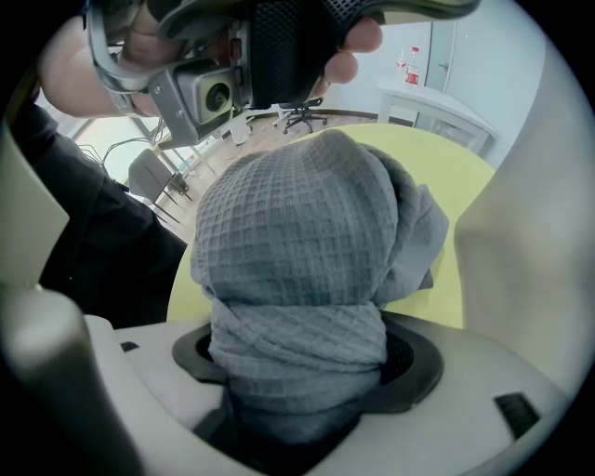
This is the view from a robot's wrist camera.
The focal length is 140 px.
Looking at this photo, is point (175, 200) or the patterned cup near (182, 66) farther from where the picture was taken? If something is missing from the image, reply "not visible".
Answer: not visible
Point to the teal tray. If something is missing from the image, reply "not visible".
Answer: not visible
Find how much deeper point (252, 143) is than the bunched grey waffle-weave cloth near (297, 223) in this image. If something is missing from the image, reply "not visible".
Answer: 1.7 meters
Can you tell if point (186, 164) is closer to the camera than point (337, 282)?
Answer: No
